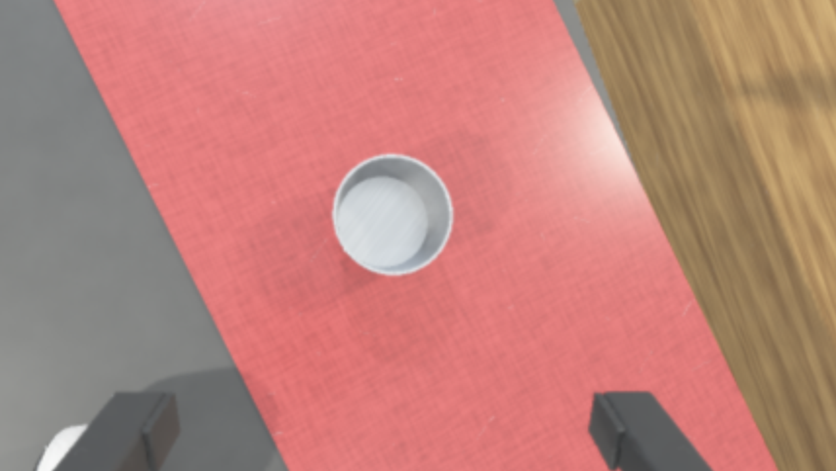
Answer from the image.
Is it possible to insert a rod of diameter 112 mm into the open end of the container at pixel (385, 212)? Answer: No
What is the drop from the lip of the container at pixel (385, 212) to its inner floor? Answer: 44 mm
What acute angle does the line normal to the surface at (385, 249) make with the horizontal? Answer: 90 degrees
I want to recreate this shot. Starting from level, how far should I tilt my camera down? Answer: 77 degrees
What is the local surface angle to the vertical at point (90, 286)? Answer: 90 degrees
